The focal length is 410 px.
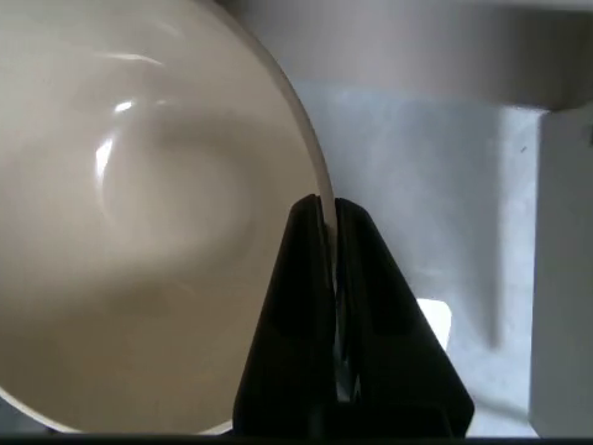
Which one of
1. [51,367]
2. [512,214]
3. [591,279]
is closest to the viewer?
[51,367]

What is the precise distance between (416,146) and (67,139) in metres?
0.509

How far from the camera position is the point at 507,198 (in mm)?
587

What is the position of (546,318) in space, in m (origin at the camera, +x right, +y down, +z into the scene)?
(0.299, 0.114, 0.480)

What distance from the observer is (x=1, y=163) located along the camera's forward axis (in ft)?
0.512

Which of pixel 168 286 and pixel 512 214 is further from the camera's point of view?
pixel 512 214

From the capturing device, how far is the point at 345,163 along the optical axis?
1.978 ft

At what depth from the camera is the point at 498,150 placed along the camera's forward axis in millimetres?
576

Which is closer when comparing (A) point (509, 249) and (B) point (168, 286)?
(B) point (168, 286)

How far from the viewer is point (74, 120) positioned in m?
0.159

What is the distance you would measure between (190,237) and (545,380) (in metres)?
0.513

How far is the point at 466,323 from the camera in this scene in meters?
0.633

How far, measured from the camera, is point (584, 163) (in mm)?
381

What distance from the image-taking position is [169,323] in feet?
0.541

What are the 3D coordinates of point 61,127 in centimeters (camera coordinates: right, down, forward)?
(-9.2, -3.7, 15.9)

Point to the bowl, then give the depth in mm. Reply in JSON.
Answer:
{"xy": [115, 211], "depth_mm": 170}

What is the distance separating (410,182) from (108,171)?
1.632ft

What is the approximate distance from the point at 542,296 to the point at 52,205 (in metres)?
0.521
